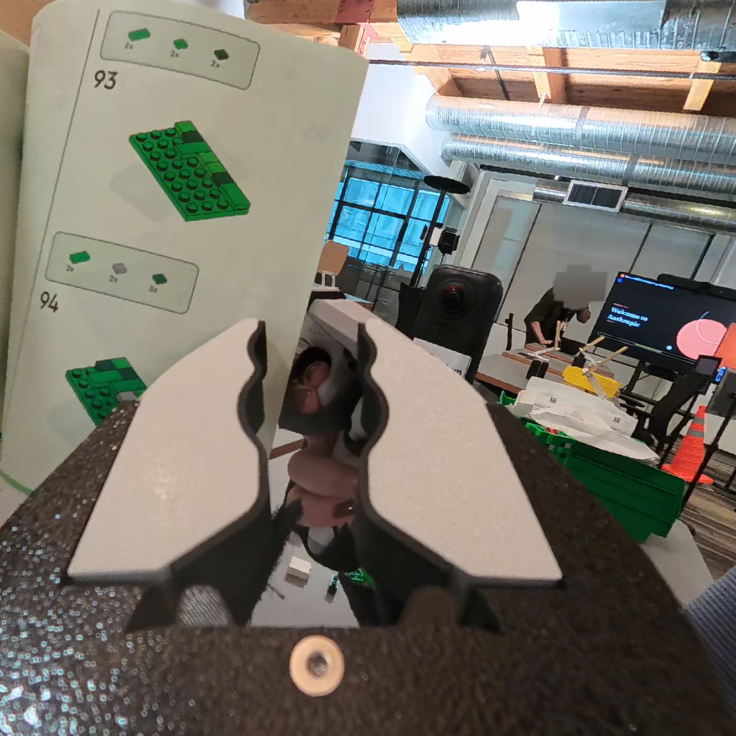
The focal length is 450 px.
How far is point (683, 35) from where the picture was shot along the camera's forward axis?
8.222 ft

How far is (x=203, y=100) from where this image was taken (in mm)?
133

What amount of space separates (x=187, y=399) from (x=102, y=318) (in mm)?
80

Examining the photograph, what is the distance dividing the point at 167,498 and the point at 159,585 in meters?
0.014

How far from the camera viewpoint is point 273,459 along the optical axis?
0.627 metres

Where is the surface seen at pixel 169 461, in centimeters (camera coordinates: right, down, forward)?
(-3.7, 1.6, 7.6)

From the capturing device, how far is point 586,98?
511.3 cm

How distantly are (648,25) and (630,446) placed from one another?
2.715 metres

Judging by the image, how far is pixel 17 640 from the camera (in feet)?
0.165

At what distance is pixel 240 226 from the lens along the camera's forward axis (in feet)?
0.460

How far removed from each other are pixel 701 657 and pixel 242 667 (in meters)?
0.055

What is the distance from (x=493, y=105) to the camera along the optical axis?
4.911 meters

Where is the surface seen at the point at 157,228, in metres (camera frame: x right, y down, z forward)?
(-0.072, -0.047, 0.139)

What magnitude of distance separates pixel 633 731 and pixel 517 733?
0.041 feet

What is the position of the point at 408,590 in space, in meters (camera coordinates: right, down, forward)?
(0.005, 0.035, 0.074)

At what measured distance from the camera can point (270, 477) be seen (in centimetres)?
57.8

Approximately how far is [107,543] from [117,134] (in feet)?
0.442

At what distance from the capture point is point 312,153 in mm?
137
